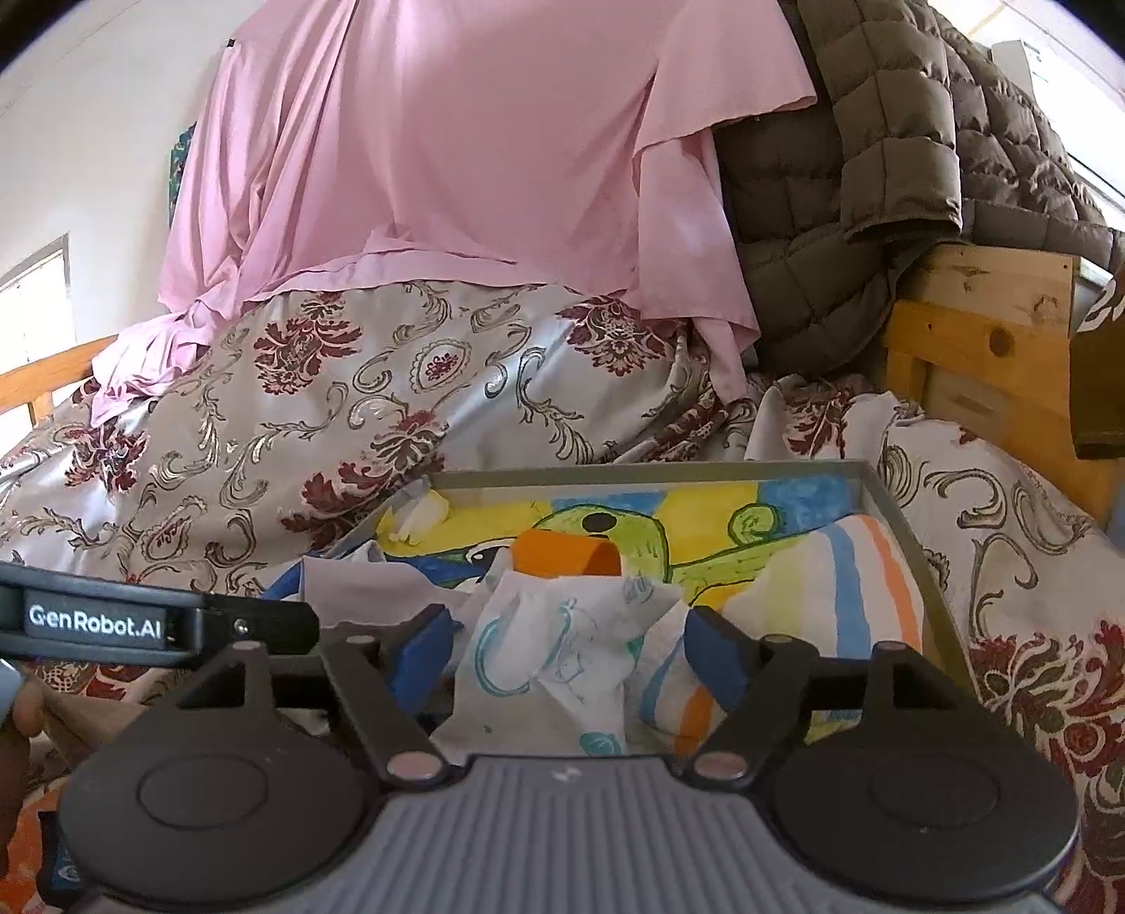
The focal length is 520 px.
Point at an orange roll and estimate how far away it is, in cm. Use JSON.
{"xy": [569, 555], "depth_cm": 22.6}
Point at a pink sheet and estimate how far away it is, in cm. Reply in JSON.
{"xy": [450, 155], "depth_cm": 74.8}
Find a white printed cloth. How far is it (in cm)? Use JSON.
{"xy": [562, 646], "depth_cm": 15.6}
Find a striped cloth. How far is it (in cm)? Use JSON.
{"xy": [836, 583], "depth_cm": 14.8}
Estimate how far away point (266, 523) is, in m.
0.370
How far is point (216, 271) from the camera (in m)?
0.790
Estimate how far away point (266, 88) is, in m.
0.706
